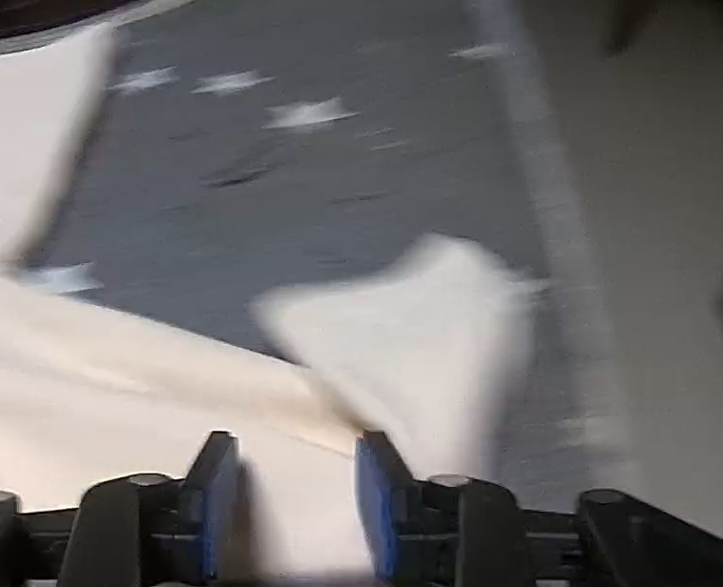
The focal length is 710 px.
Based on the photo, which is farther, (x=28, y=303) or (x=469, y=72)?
(x=469, y=72)

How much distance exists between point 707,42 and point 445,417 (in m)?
2.602

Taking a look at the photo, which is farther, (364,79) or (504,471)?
(364,79)

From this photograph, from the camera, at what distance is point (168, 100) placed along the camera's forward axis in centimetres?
32.9

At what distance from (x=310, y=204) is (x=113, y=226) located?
76mm

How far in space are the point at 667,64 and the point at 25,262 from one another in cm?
225.6

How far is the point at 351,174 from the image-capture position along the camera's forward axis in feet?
0.947

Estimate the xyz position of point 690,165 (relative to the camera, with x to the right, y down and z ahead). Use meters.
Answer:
(0.821, -0.310, 1.608)

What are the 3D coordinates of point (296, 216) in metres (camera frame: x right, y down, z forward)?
(-0.025, -0.029, 0.267)

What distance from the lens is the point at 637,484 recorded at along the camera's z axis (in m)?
0.947

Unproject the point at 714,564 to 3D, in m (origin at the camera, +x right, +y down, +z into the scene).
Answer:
(0.044, 0.033, 0.075)

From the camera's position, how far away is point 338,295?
0.217m

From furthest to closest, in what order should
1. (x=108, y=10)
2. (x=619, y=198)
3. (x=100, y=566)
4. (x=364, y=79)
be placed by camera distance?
(x=619, y=198)
(x=108, y=10)
(x=364, y=79)
(x=100, y=566)

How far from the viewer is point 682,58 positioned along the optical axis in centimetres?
210.9

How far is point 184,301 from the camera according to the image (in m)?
0.230

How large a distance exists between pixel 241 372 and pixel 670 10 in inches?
112.28

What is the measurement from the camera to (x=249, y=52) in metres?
0.373

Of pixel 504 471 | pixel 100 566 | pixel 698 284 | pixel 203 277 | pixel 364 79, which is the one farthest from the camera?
pixel 698 284

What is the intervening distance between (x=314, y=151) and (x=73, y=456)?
7.07 inches

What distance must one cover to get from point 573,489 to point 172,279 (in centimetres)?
14.7

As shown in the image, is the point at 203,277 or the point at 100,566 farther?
the point at 203,277

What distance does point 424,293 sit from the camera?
21.0 centimetres

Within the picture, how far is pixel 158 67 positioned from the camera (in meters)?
0.357
